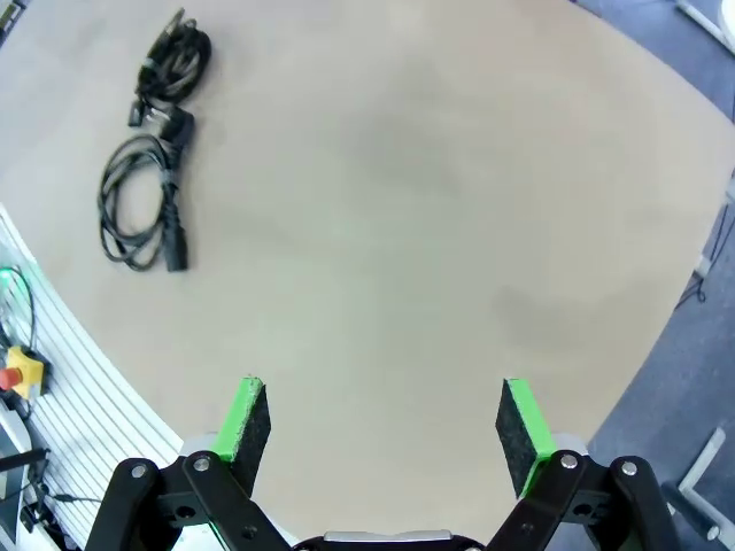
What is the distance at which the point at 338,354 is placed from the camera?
353 millimetres

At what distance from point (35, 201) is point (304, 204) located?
42.5 cm

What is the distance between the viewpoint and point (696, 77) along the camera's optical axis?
3.439 ft

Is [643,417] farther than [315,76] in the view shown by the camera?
Yes

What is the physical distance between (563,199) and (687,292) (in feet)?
3.750

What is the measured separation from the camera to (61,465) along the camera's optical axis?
0.607 m

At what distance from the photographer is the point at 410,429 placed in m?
0.339

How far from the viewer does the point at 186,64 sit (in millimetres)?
366

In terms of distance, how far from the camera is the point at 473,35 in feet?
1.108

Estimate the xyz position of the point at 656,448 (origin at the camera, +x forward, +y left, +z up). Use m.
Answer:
(1.057, -0.939, -0.526)

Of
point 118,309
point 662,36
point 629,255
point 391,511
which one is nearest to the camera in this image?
point 629,255

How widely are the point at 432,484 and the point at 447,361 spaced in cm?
11.2

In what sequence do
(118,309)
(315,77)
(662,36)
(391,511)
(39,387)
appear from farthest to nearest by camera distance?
(662,36) → (39,387) → (118,309) → (315,77) → (391,511)

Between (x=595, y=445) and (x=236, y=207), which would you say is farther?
(x=595, y=445)

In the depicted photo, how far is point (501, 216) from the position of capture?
0.331 meters

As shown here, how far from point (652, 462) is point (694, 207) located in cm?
118.3

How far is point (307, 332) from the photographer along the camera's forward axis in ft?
1.178

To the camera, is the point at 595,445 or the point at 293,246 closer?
the point at 293,246

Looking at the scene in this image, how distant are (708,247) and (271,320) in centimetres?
140.3

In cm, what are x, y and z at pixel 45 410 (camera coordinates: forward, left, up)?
(61.7, 63.4, -24.3)

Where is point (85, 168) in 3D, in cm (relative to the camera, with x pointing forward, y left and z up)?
(42.3, 35.3, 14.8)

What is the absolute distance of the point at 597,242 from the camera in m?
0.315

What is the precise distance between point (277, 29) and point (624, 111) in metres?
0.356
